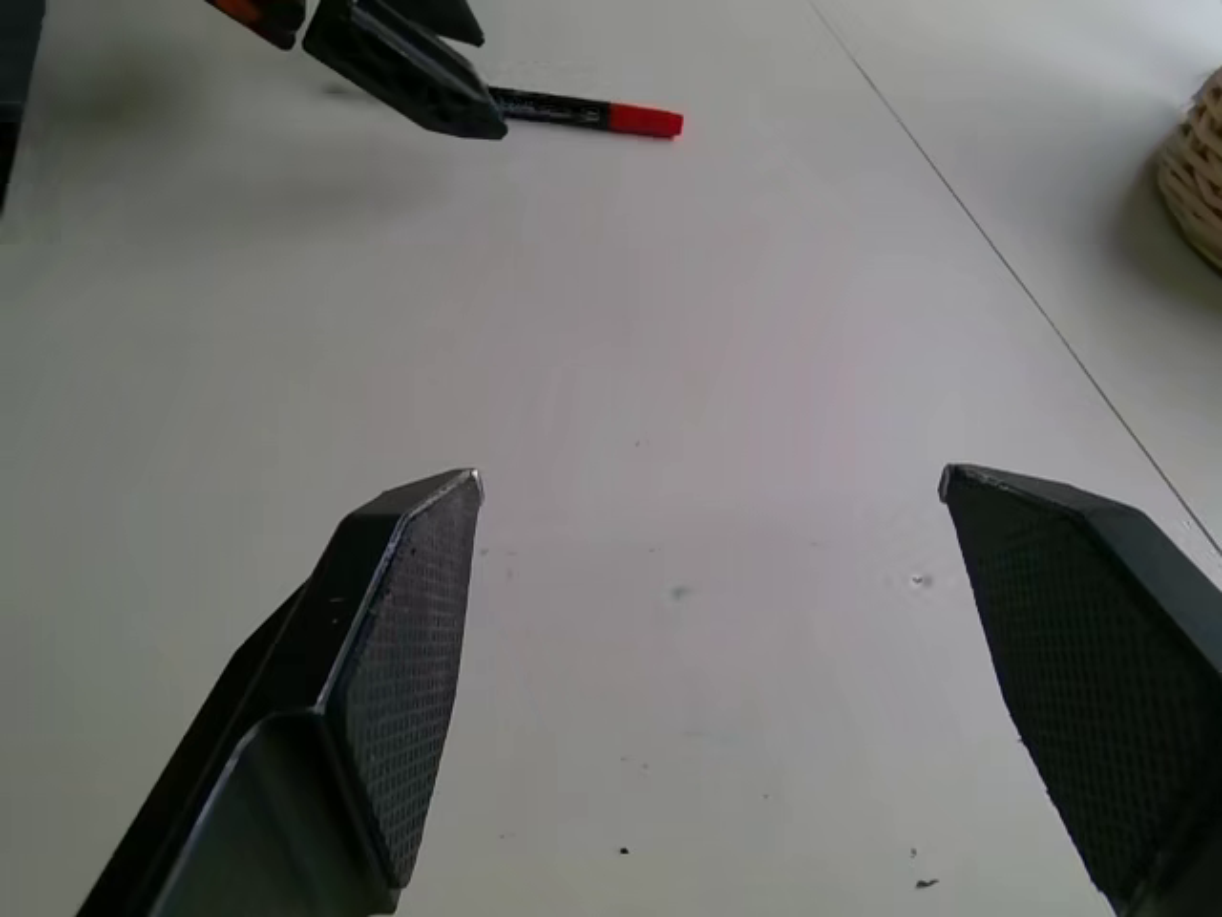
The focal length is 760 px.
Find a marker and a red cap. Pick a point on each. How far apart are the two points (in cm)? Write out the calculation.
Marker: at (527, 106), depth ≈ 34.1 cm
Red cap: at (625, 119), depth ≈ 34.9 cm
Gap across the image ≈ 4.5 cm
Depth gap = 34.9 - 34.1 = 0.8 cm
Straight-line distance = sqrt(gap across the image^2 + depth gap^2) = sqrt(4.5^2 + 0.8^2) = 4.6 cm
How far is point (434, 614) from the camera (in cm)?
8.1
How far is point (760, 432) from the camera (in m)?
0.26
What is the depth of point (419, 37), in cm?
26.6
